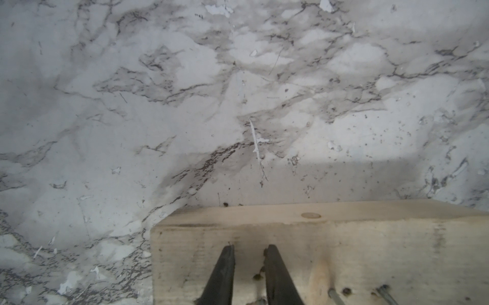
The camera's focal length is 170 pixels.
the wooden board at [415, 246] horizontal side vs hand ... right
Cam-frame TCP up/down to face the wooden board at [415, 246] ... up
